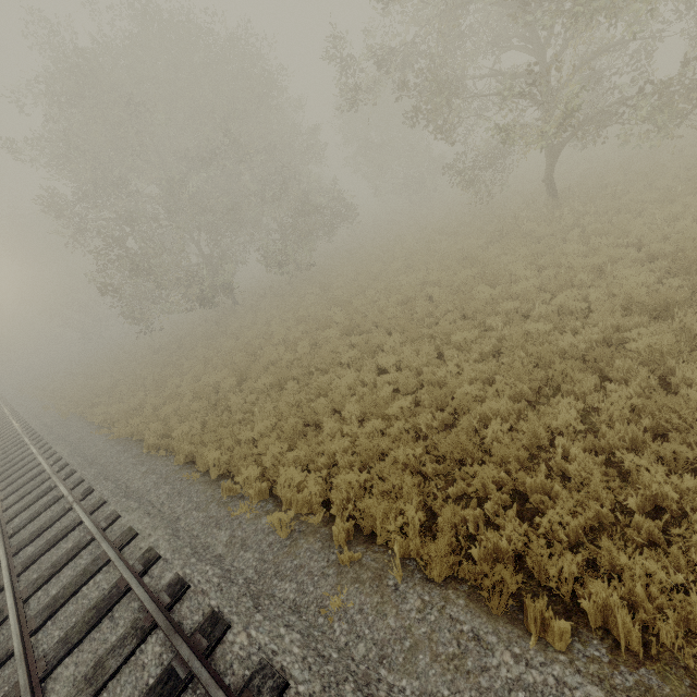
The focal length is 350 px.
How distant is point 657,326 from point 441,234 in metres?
14.0

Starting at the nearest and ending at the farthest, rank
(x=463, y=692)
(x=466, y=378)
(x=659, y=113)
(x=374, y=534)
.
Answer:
(x=463, y=692), (x=374, y=534), (x=466, y=378), (x=659, y=113)

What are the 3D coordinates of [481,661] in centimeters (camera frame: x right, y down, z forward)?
(128, 300, 334)

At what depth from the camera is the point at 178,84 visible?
20.9 metres

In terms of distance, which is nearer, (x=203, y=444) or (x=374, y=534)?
(x=374, y=534)

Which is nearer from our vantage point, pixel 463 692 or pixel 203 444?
pixel 463 692

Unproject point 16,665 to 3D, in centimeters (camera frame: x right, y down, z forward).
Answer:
(-489, 468, 514)

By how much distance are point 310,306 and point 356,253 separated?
311 inches

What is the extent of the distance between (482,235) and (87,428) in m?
19.3

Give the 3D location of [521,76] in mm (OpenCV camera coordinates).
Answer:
(6872, -10818, 13875)

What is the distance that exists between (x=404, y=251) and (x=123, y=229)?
643 inches

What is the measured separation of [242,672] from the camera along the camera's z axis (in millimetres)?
4008

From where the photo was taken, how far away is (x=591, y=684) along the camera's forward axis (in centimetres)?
295

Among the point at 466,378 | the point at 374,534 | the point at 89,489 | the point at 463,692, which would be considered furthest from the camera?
the point at 89,489

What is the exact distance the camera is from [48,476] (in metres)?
11.7

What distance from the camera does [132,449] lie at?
1144 centimetres

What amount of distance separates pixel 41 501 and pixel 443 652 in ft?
40.2

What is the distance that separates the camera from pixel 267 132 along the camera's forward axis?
24766mm

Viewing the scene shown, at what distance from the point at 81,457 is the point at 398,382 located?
38.0 feet

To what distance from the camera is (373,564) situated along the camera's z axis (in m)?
4.68

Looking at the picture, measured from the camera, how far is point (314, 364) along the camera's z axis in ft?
38.0

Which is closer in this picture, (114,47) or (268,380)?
(268,380)

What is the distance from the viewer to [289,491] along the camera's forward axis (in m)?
6.76
